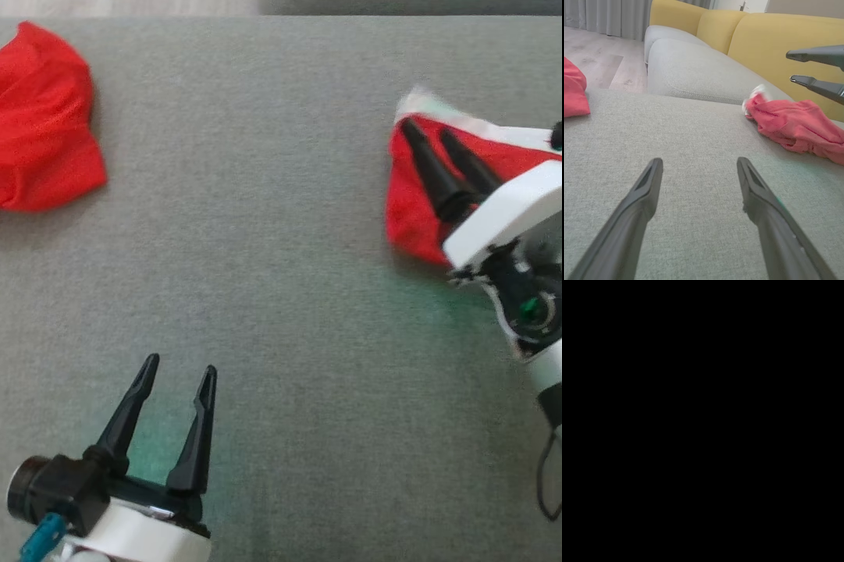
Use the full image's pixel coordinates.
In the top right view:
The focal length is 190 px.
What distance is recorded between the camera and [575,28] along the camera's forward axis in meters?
2.92

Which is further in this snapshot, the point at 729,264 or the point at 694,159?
the point at 694,159

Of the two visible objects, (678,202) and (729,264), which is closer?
(729,264)

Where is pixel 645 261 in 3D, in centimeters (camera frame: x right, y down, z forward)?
(-4.1, 8.5, 12.7)

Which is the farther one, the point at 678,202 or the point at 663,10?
the point at 663,10

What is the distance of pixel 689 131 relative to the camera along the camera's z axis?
0.27 m

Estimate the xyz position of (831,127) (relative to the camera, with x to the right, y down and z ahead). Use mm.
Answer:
(186, -18, 279)

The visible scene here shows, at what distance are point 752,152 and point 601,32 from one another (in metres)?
3.69

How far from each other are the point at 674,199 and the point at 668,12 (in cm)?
281.6

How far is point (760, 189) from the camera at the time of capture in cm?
8.3

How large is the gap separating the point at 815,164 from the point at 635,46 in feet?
10.07

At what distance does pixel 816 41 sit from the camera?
31.23 inches

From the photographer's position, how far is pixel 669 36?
5.059ft

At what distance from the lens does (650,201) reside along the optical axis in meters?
0.08

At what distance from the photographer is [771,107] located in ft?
1.01

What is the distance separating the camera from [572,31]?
2667mm

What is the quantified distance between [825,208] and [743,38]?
1.42m

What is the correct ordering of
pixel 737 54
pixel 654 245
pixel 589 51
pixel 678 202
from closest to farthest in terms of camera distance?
pixel 654 245 → pixel 678 202 → pixel 737 54 → pixel 589 51

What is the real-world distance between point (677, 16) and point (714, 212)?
2.82 metres

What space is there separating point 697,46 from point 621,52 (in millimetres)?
1386

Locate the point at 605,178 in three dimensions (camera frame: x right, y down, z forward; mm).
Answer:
(-92, 36, 172)

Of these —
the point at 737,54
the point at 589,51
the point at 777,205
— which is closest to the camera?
the point at 777,205

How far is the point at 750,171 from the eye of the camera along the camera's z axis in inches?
3.74
